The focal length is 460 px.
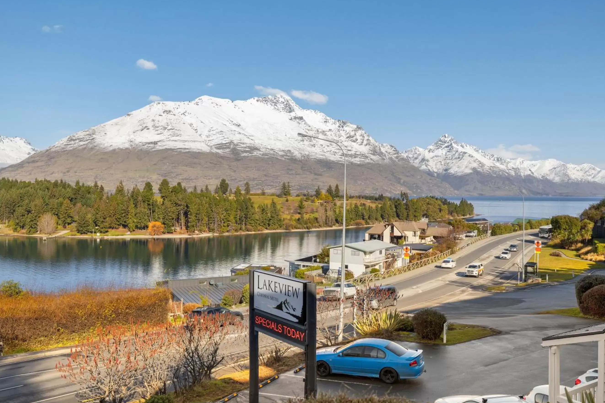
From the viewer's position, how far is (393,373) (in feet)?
45.6

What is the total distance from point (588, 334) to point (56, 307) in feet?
91.5

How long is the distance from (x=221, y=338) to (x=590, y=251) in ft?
197

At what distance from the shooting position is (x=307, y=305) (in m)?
10.4

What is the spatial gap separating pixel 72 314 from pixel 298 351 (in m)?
15.3

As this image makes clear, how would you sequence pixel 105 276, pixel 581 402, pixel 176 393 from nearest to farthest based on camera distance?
pixel 581 402
pixel 176 393
pixel 105 276

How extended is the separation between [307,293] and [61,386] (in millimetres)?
13014

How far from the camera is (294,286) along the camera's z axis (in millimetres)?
10652

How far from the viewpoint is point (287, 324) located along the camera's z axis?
10893 mm

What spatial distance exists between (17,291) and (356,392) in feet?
94.5

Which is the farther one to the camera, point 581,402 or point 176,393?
point 176,393

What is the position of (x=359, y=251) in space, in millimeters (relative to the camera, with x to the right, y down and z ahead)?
(6722, 5903, 54690)

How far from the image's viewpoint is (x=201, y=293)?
1864 inches

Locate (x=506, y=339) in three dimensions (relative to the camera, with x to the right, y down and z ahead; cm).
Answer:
(863, 585, 1930)

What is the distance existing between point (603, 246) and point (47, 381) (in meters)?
60.6

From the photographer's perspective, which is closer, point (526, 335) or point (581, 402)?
point (581, 402)

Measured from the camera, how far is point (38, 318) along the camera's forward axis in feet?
85.4

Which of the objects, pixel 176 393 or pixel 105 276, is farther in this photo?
pixel 105 276

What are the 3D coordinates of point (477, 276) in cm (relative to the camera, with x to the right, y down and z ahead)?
(1829, 792, 4798)

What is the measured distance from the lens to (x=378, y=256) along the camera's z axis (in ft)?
185

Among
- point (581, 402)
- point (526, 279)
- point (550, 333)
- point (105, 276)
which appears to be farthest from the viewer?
point (105, 276)

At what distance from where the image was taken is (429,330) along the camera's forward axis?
19.3m

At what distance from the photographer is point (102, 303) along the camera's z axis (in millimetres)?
28604
